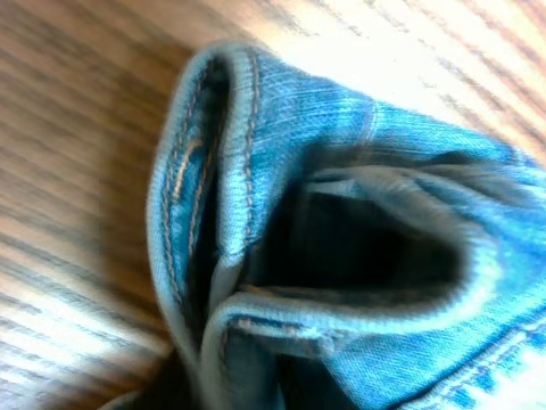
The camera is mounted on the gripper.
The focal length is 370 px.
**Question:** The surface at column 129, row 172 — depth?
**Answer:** 8.1 centimeters

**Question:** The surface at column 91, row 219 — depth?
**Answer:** 8.3 centimeters

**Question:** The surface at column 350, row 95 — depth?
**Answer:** 8.3 centimeters

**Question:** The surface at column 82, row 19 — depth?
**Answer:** 7.1 centimeters

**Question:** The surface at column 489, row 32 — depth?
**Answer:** 9.2 centimeters

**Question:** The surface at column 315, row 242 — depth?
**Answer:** 8.0 centimeters

